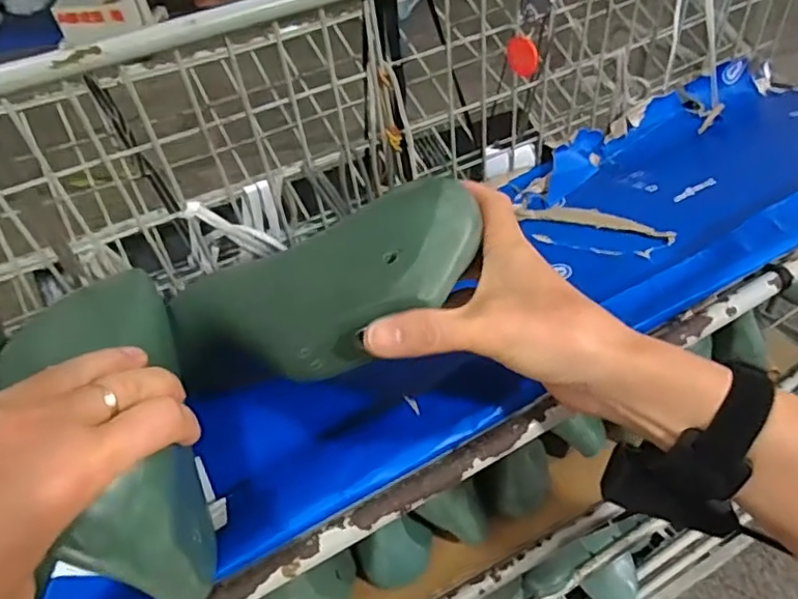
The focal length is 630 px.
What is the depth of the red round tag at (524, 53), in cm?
56.5
